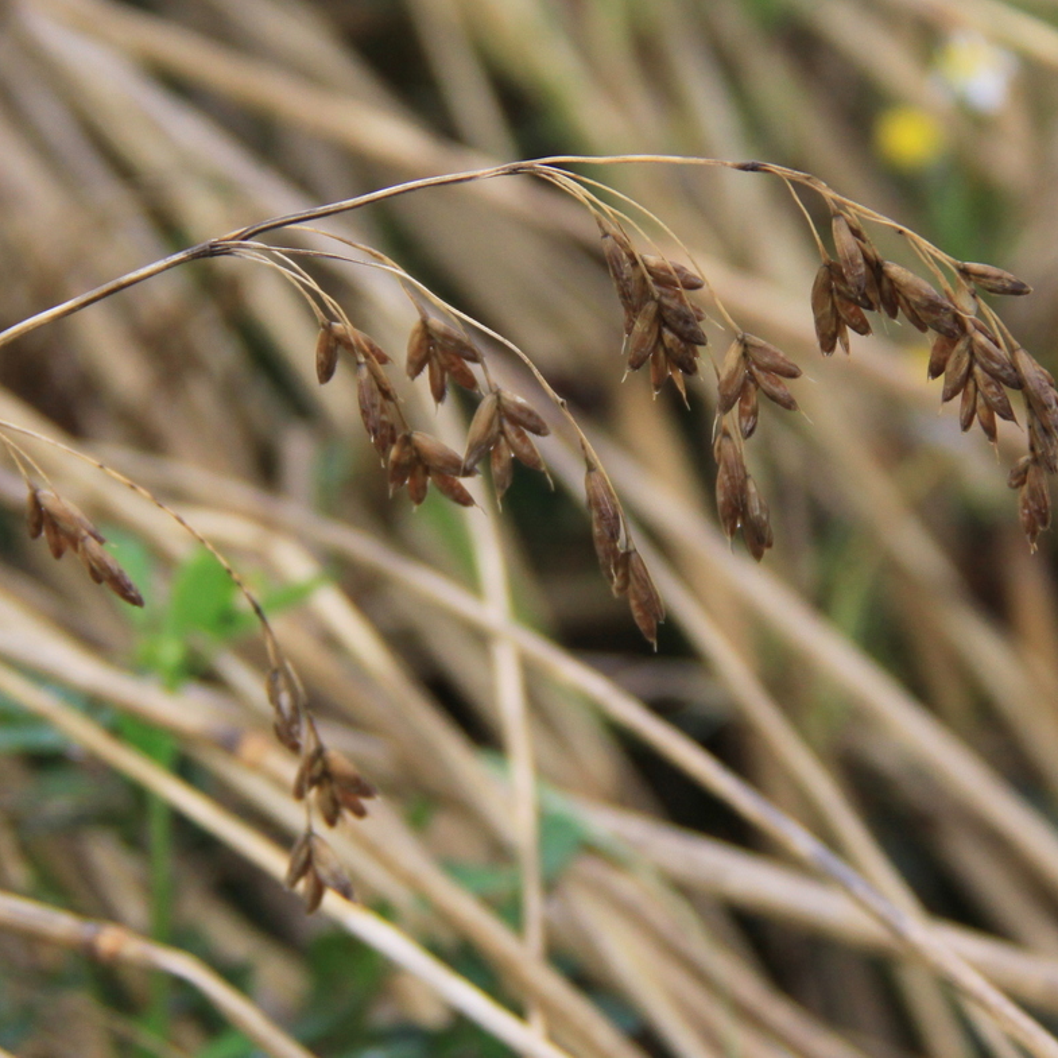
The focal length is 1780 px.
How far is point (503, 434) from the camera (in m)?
0.148
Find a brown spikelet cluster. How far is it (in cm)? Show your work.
Position in the image: (954, 348)
Endpoints: (830, 228), (1057, 454)
Span in the image = sqrt((1057 - 830)^2 + (454 - 228)^2) = 320 px
Physical span ≈ 2.7 cm
Depth = focal length * physical span / span in the image = 1780 * 2.7 / 320 = 15.0 cm
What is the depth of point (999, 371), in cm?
14.9
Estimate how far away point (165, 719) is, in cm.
21.1
